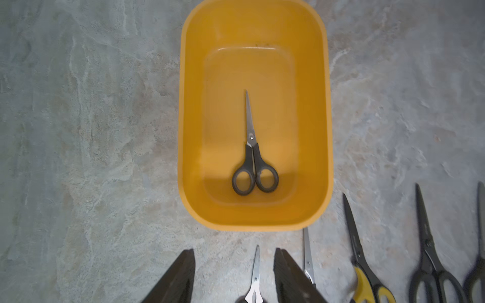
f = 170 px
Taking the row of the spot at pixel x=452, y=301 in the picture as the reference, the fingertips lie above it.
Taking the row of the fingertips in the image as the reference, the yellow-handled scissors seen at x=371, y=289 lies below it.
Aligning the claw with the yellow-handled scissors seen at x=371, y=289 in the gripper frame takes 17.5 cm right and 15.4 cm down.
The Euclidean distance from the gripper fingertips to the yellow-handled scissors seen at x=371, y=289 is 24.2 cm.
